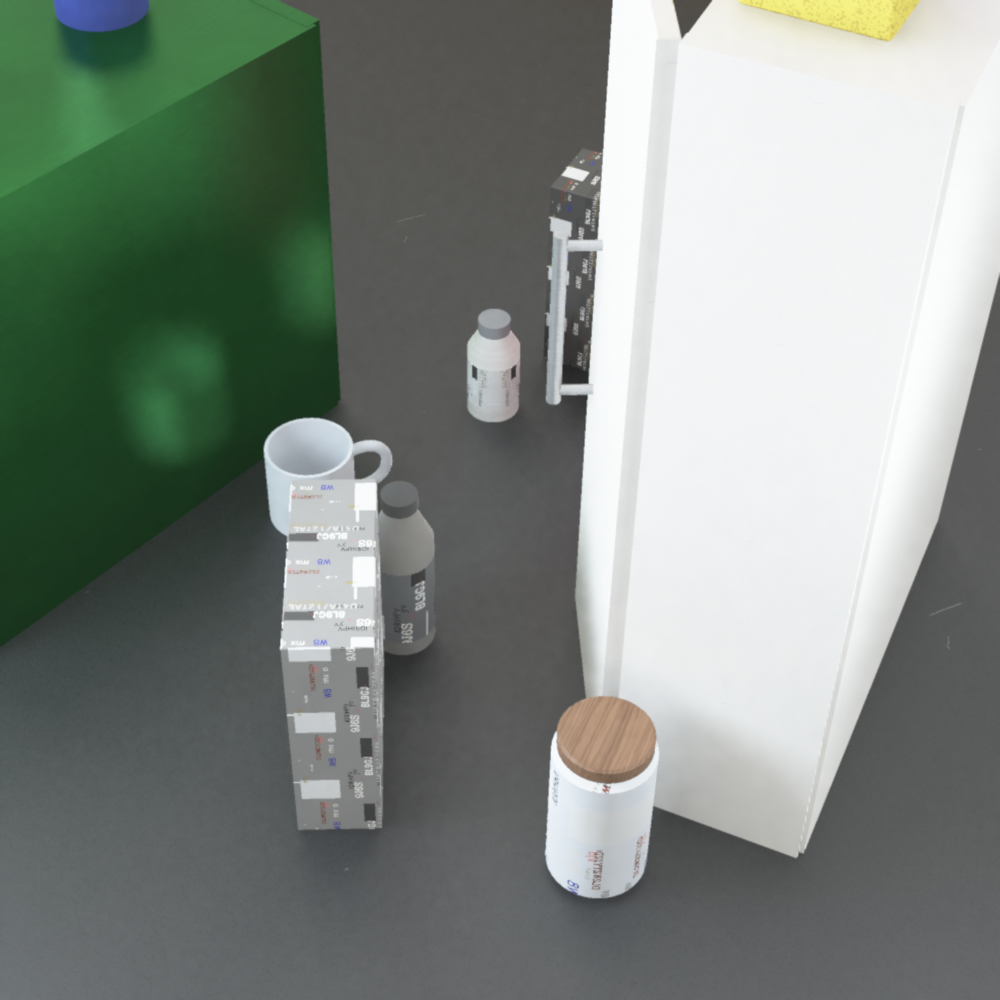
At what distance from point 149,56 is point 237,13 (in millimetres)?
93

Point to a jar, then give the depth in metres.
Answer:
[601,796], 1.309 metres

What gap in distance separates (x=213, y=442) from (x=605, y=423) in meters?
0.47

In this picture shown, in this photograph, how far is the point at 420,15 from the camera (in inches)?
92.09

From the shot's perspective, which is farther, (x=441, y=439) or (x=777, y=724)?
(x=441, y=439)

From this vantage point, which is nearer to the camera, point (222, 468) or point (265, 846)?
point (265, 846)

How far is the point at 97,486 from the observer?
1.57 meters

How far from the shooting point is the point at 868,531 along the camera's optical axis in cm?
119.5

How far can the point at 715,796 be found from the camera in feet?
4.67

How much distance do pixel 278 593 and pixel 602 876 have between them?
0.41 metres

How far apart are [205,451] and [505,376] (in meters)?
0.29

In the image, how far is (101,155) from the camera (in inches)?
55.03

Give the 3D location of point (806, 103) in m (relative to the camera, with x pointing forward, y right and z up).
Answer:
(1.008, 0.165, 0.213)

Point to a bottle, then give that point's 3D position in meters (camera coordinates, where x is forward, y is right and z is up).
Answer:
(405, 571), at (1.503, -0.076, -0.057)

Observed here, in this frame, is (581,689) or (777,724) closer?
(777,724)

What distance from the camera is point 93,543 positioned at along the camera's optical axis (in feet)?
5.27

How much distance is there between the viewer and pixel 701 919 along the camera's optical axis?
138.9cm

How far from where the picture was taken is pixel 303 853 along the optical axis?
1.43m

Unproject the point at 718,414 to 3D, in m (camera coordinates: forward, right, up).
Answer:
(1.176, 0.137, 0.054)
